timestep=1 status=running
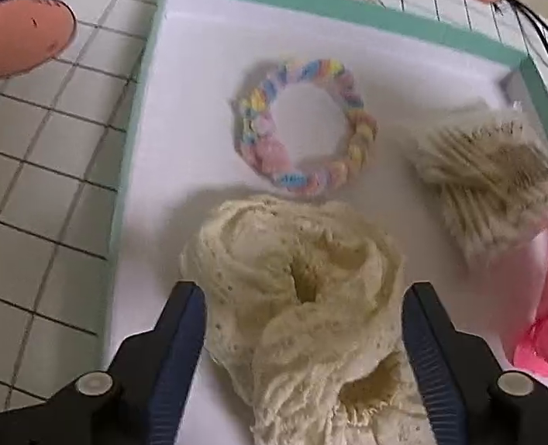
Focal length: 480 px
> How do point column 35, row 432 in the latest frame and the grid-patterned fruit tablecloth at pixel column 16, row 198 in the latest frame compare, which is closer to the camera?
point column 35, row 432 in the latest frame
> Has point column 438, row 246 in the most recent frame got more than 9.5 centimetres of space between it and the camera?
yes
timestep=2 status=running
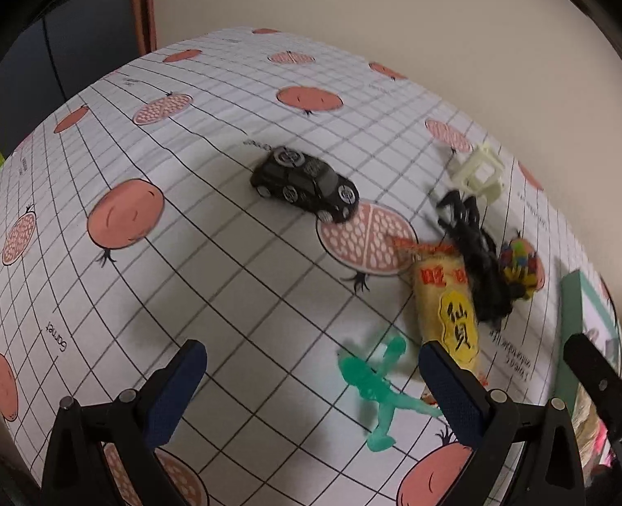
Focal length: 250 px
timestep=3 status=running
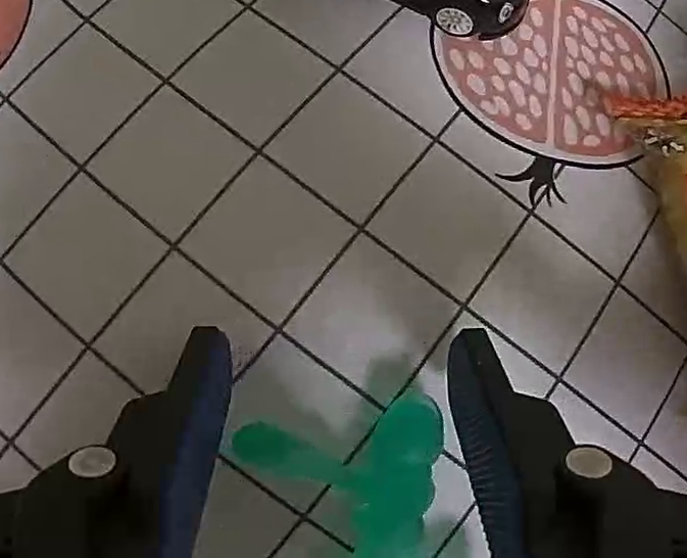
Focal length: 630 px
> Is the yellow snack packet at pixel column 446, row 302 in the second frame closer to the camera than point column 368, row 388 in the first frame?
yes
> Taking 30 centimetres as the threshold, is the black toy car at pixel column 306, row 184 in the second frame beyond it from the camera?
no
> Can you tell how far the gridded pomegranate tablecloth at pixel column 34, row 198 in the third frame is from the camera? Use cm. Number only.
13.1
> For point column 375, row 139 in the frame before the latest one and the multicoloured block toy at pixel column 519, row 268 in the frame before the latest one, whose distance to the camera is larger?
point column 375, row 139 in the frame before the latest one
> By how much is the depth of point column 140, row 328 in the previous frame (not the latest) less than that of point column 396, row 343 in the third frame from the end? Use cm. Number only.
3.3
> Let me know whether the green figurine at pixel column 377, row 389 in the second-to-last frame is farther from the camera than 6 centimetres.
yes
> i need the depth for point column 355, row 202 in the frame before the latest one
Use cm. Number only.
15.7
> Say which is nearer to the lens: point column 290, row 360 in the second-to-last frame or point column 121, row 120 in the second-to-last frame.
point column 290, row 360 in the second-to-last frame
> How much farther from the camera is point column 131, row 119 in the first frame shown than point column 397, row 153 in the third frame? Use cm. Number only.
2.5
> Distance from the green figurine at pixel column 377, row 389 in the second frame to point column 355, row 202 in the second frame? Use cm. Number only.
11.3
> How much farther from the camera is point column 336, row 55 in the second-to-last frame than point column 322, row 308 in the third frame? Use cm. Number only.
19.6
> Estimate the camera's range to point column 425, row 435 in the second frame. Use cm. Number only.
10.8
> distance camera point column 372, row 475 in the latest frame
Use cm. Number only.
13.0
